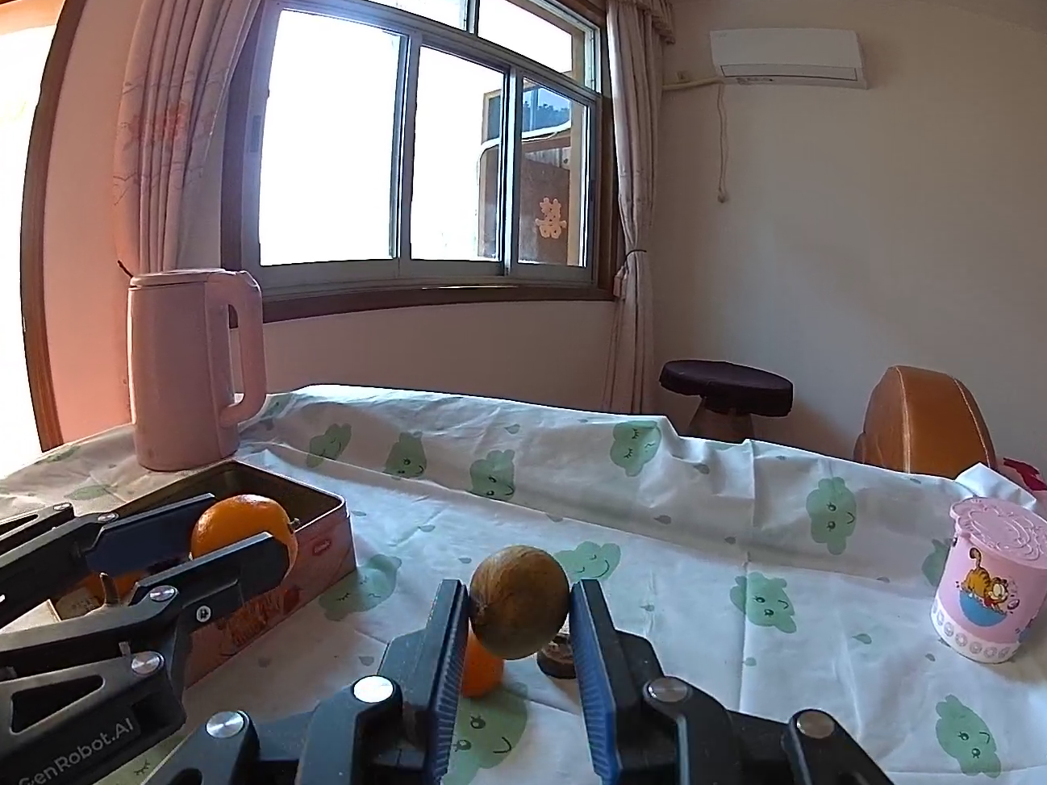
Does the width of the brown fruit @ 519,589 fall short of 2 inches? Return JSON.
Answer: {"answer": true}
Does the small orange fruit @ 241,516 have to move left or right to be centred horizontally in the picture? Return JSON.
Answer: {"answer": "right"}
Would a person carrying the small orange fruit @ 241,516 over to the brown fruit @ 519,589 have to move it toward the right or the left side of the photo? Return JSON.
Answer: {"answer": "right"}
